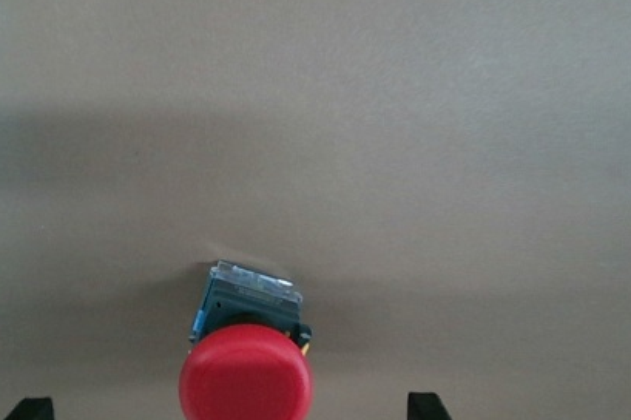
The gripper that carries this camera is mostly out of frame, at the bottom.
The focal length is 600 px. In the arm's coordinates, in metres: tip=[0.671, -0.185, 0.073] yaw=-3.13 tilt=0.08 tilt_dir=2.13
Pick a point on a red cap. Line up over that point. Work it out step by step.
Red cap: pixel (244, 383)
Spot straight below the gripper: (234, 393)
Offset right in the picture ≈ 0.002 m
Offset up in the picture ≈ 0.003 m
Picture right, in the arm's axes = (cos(yaw), sin(yaw)) = (cos(-3.13), sin(-3.13)) = (-1.000, -0.012)
Picture up, in the arm's axes = (-sin(yaw), cos(yaw)) = (0.012, -1.000)
Move = offset right · picture right + offset up · picture up = 0.002 · (-1.000, -0.012) + 0.003 · (0.012, -1.000) = (-0.002, -0.003) m
Target = tip + move = (0.671, -0.185) + (-0.002, -0.003) = (0.669, -0.188) m
Distance to move = √((-0.002)² + (-0.003)²) = 0.004 m
Lined up before moving (within 0.02 m)? 0.004 < 0.02, so yes
